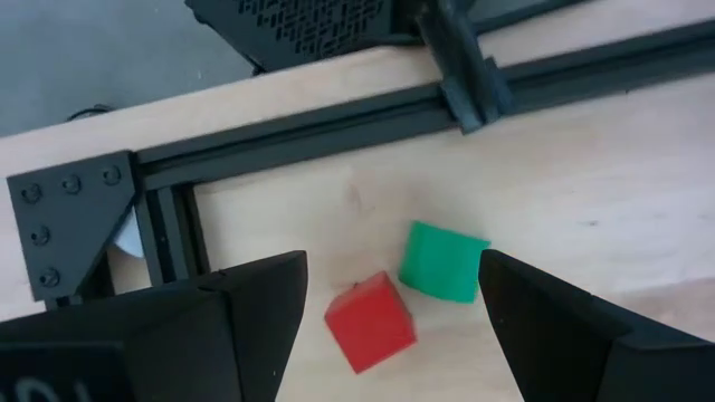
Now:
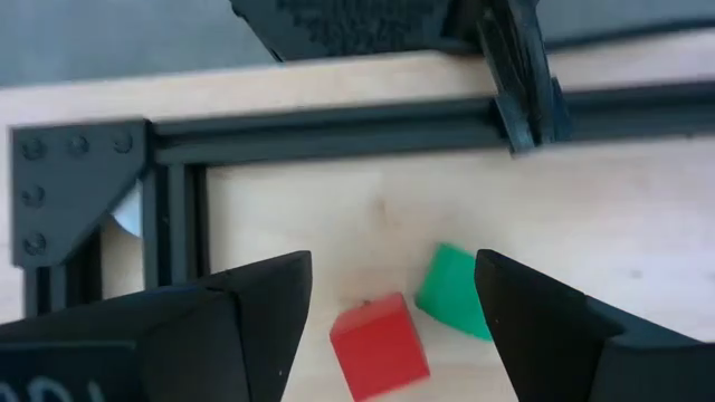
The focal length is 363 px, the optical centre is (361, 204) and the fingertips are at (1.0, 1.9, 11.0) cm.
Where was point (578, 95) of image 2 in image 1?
[517, 68]
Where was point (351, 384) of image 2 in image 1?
[350, 358]
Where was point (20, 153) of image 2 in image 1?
[20, 199]
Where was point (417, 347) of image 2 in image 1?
[406, 320]
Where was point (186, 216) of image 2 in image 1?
[181, 233]
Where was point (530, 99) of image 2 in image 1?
[469, 82]
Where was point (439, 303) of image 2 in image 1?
[421, 276]
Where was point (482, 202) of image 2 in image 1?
[446, 179]
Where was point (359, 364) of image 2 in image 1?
[354, 340]
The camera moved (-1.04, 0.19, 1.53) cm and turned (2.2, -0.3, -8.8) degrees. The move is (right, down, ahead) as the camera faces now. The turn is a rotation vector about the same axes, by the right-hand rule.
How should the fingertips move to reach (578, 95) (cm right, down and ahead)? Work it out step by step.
In image 1: (517, 68)
Lens distortion: small
Without the rotation = (517, 68) rotated by (-2.2, 0.3, 8.8) degrees = (535, 109)
Disparity in x = 535 − 578 = -43 px
Pixels from centre = 535 − 361 = 174 px
Depth = (focal length × move right − pixels from centre × move ahead) / disparity = (363 × (-1.04) − 174 × 1.53) / (-43) = (-377.52 − 266.22) / (-43) = -643.74 / (-43) = 15.0 cm
Right of the camera ≈ 9.1 cm
Down from the camera ≈ -4.6 cm
From the fingertips = (right, down, depth) − fingertips = (9.1, -4.6, 15.0) − (1.0, 1.9, 11.0) = (8.1, -6.5, 4.0) cm
Between the fingers? no
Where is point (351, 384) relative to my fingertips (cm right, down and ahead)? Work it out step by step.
In image 1: (350, 358)
Lens distortion: small
Without the rotation = (350, 358) rotated by (-2.2, 0.3, 8.8) degrees = (327, 371)
Disparity in x = 327 − 351 = -24 px
Pixels from centre = 327 − 361 = -34 px
Depth = (focal length × move right − pixels from centre × move ahead) / disparity = (363 × (-1.04) − (-34) × 1.53) / (-24) = (-377.52 − (-52.02)) / (-24) = -325.5 / (-24) = 13.6 cm
Right of the camera = (x − centre x) × depth / focal length = (351 − 361) × 13.6 / 363 = -0.4 cm
Down from the camera = (y − centre y) × depth / focal length = (384 − 204) × 13.6 / 363 = 6.7 cm
From the fingertips = (right, down, depth) − fingertips = (-0.4, 6.7, 13.6) − (1.0, 1.9, 11.0) = (-1.4, 4.8, 2.6) cm
Between the fingers? no
